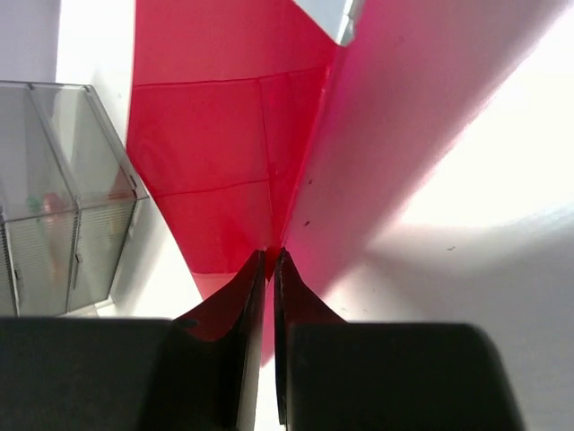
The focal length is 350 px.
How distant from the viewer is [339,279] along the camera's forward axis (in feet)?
0.575

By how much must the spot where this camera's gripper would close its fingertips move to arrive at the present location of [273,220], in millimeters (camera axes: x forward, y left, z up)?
(44, 1, 17)

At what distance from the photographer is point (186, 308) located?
31.7cm

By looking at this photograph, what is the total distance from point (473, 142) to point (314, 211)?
3.19 inches

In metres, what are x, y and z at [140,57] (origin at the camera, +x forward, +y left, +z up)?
(0.286, 0.121, 0.134)

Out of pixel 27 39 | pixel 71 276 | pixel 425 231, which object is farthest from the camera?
pixel 27 39

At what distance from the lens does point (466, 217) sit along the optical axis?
4.90 inches

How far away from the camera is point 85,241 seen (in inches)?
13.46

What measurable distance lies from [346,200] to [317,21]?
8.0 centimetres

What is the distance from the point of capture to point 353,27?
0.142 m

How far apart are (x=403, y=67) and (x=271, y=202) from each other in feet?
0.310

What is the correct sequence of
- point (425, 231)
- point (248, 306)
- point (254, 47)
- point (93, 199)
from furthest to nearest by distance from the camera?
point (93, 199) > point (254, 47) > point (425, 231) > point (248, 306)

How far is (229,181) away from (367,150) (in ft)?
0.315

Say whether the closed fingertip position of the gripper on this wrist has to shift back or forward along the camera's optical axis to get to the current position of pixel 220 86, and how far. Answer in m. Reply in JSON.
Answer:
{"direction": "forward", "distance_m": 0.061}

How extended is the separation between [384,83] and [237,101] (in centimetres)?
9.4

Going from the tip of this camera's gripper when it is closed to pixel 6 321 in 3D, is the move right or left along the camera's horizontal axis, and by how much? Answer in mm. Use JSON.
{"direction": "left", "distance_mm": 21}

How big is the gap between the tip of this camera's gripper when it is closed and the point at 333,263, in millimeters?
40

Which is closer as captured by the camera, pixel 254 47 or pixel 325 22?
pixel 325 22

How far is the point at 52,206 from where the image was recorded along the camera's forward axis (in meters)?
0.286

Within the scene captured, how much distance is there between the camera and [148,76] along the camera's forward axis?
0.915ft

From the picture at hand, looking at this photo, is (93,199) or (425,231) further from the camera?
(93,199)

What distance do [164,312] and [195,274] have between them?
0.102 meters

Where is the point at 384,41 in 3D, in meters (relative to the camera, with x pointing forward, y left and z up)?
(0.134, -0.037, 0.069)

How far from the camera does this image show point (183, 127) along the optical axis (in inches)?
9.74

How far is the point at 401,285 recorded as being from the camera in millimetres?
150

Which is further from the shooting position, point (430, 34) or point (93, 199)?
point (93, 199)

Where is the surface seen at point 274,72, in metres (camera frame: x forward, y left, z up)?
(0.176, 0.006, 0.075)
